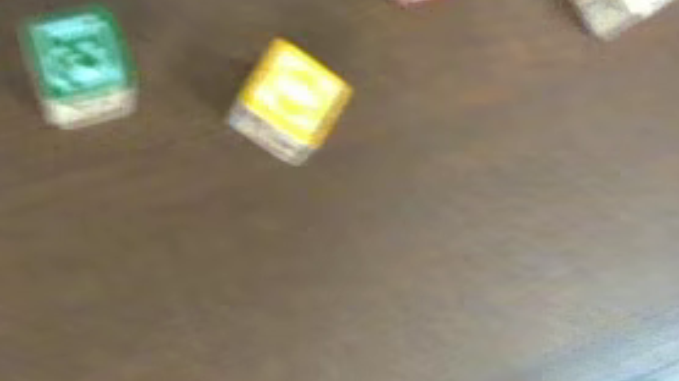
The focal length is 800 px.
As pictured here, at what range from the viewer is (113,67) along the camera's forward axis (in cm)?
28.2

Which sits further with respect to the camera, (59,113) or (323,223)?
(323,223)

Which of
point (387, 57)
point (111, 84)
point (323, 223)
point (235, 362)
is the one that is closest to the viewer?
point (111, 84)

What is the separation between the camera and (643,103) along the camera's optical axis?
1.260 feet

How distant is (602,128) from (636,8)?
5.3cm

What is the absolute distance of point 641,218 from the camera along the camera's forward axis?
371mm

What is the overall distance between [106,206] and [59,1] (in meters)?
0.082

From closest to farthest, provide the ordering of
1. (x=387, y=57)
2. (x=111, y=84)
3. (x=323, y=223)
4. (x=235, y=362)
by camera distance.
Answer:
(x=111, y=84) < (x=235, y=362) < (x=323, y=223) < (x=387, y=57)

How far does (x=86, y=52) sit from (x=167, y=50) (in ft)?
0.151

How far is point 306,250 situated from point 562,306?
0.119 meters

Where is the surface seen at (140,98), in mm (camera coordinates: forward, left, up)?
(314, 78, 35)

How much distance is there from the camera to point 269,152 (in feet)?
1.062

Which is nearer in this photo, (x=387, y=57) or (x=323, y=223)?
(x=323, y=223)

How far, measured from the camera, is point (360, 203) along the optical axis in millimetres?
332

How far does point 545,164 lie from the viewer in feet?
1.187

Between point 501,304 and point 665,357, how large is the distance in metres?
0.086

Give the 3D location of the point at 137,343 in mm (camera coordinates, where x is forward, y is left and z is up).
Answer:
(294, 77, -58)

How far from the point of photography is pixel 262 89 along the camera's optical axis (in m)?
0.297

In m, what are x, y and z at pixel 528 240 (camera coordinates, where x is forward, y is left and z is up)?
(0.352, -0.083, -0.023)

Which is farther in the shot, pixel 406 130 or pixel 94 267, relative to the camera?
pixel 406 130

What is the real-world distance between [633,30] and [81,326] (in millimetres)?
285

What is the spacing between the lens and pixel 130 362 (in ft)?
0.958

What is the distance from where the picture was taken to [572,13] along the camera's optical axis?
382mm
